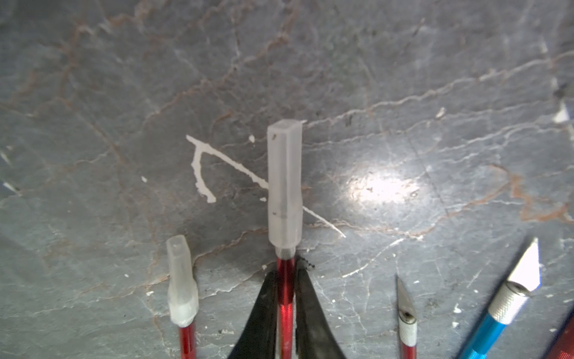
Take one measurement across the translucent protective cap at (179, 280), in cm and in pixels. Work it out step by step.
Actual size ≈ 1.0 cm
Edges: (169, 281), (194, 280)
Size in pixels = √((194 − 169)² + (281 − 280)²) = 25 px
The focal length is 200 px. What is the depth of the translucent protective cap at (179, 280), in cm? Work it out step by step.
Distance = focal length × actual size ÷ size in pixels = 200 × 1.0 ÷ 25 = 8.0 cm
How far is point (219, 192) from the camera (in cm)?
7.6
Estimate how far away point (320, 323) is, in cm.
6.6
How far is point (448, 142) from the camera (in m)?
0.065
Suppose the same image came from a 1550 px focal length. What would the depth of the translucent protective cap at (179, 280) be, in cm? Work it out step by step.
Distance = focal length × actual size ÷ size in pixels = 1550 × 1.0 ÷ 25 = 62.0 cm
